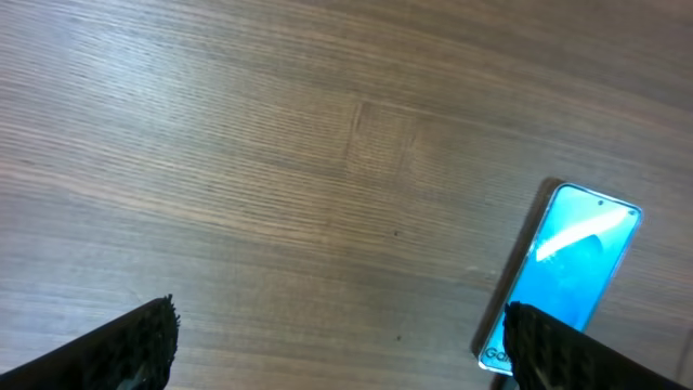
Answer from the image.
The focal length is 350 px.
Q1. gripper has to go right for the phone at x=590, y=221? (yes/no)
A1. yes

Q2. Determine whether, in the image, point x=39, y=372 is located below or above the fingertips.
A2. below

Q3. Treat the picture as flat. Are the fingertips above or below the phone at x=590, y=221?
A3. below

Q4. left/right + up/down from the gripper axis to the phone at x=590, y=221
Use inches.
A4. right by 6.7 inches, down by 2.0 inches

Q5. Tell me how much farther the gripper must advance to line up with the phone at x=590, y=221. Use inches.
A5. 5.5 inches

